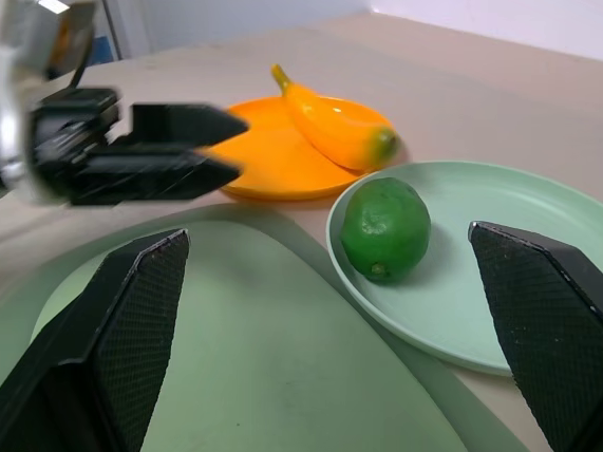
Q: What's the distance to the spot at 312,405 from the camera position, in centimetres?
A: ~20.6 centimetres
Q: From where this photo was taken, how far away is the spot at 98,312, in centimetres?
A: ~6.3 centimetres
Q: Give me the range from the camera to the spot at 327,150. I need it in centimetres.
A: ~37.5 centimetres
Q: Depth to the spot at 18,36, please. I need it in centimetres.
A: ~18.0 centimetres
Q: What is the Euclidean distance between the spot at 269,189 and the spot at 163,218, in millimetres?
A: ~88 millimetres
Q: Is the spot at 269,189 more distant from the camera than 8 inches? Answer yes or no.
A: Yes
